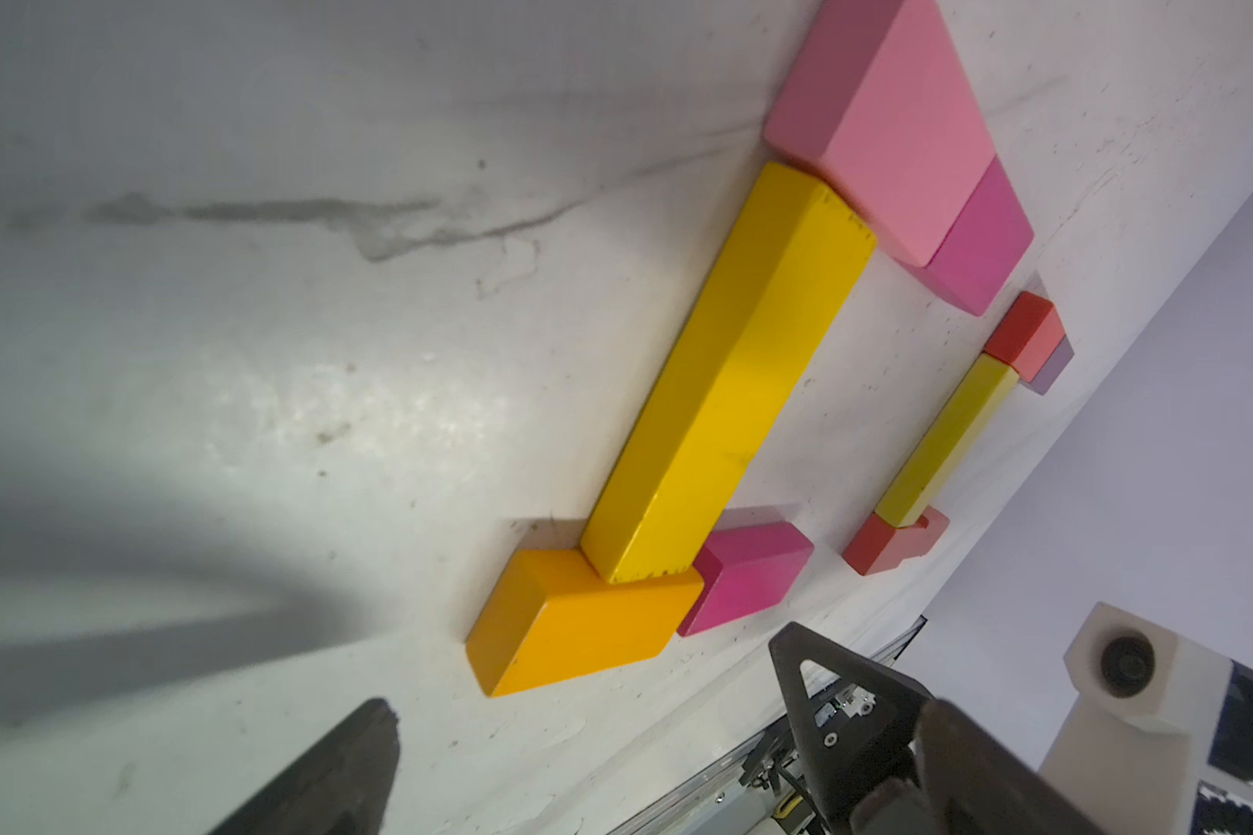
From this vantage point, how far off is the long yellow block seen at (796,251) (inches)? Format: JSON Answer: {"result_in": 3.8}
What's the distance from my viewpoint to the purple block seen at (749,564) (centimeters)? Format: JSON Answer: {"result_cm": 16.7}
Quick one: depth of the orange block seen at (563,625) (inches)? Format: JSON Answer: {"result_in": 4.7}
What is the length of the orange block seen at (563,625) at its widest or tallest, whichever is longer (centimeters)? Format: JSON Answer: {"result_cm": 6.1}
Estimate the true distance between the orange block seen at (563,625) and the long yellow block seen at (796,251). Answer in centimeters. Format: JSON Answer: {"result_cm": 8.9}
